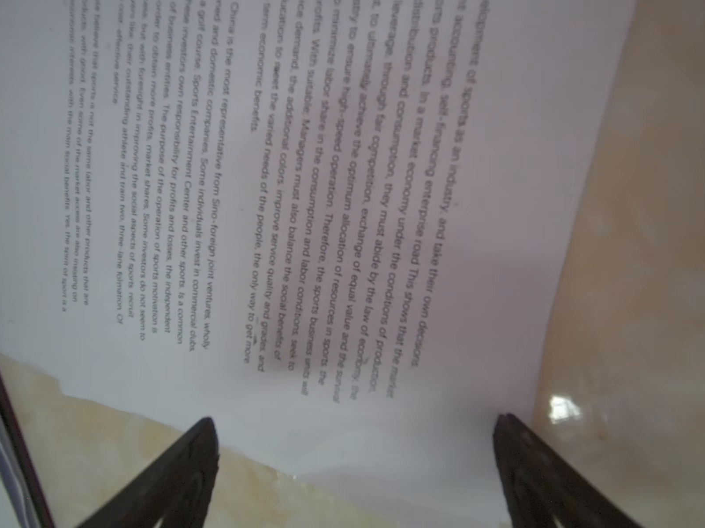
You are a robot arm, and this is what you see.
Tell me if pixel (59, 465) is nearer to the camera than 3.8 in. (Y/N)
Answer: N.
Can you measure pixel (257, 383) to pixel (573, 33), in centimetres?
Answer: ~14.8 cm.
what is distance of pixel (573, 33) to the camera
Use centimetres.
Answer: ~8.0 cm.
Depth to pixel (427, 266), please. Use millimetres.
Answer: ~97 mm.
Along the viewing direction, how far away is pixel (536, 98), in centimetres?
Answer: ~8.4 cm.
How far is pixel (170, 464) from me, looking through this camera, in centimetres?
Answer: ~7.3 cm.
